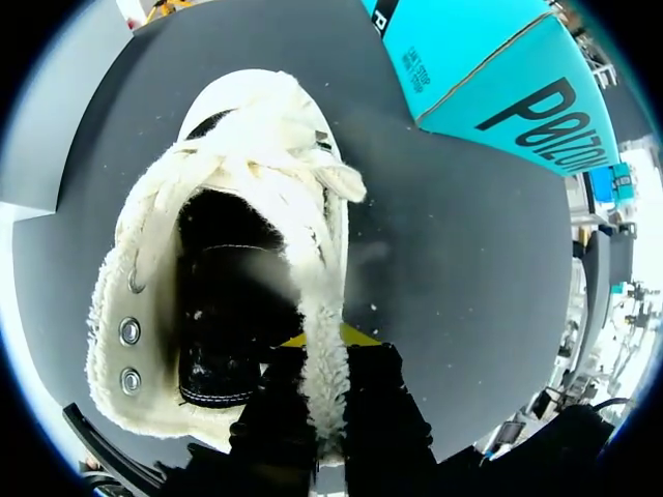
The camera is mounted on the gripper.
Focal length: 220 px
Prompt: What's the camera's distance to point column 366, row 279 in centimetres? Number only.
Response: 14.4

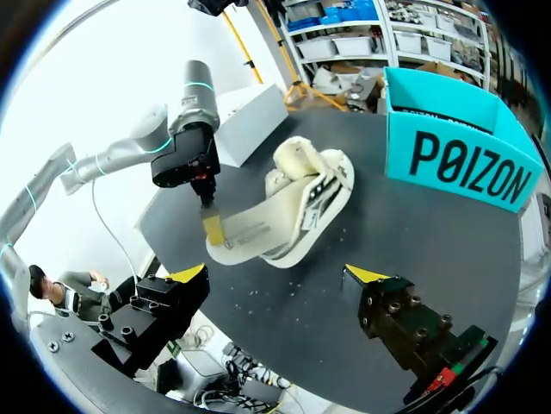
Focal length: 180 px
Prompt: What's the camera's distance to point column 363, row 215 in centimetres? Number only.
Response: 30.3

